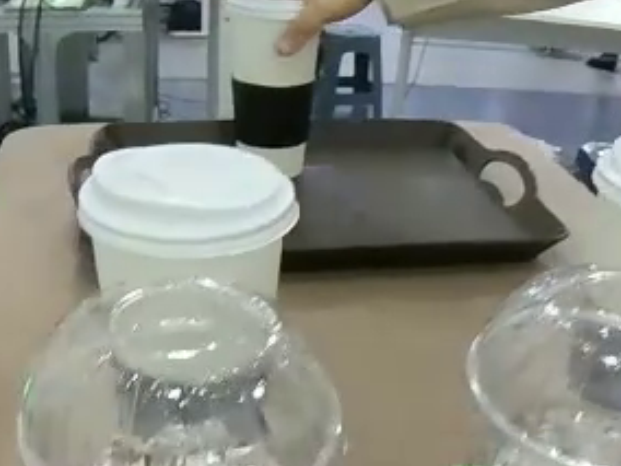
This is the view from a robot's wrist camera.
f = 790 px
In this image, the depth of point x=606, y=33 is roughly 192.7 centimetres.
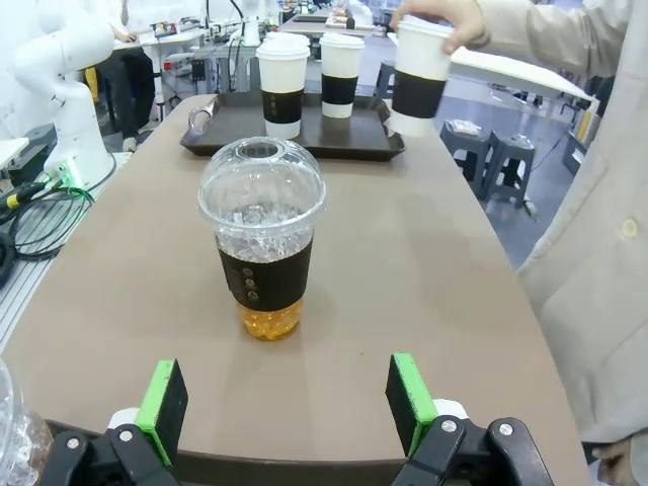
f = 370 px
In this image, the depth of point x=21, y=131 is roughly 213.0 centimetres.
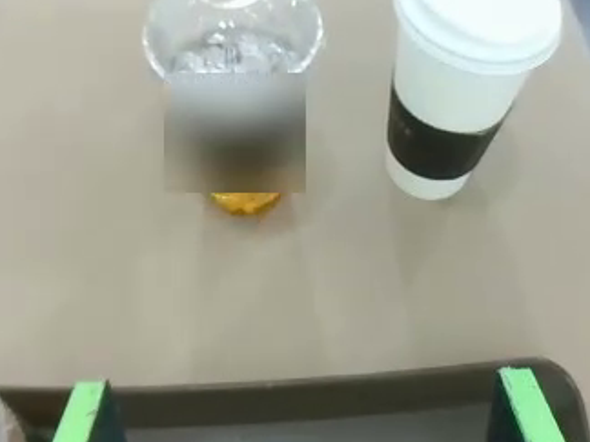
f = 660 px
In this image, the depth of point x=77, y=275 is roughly 41.4 centimetres.
